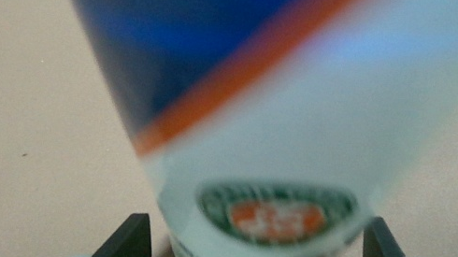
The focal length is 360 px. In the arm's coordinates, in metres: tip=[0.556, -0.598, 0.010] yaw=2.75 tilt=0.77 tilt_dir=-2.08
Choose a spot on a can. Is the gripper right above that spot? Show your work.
Can: at (288, 64)
Going straight down, the gripper lands at: (258, 242)
Gap right in the picture ≈ 0.003 m
Gap up in the picture ≈ 0.019 m
Picture right, in the arm's axes = (cos(yaw), sin(yaw)) = (cos(2.75), sin(2.75)) = (-0.924, 0.382)
Picture up, in the arm's axes = (-sin(yaw), cos(yaw)) = (-0.382, -0.924)
Move = gap right · picture right + gap up · picture up = 0.003 · (-0.924, 0.382) + 0.019 · (-0.382, -0.924) = (-0.010, -0.016) m
New position = tip + move = (0.556, -0.598) + (-0.010, -0.016) = (0.546, -0.614) m
Distance to move = √((-0.010)² + (-0.016)²) = 0.019 m
Lined up (within 0.02 m)? 0.019 < 0.02, so yes
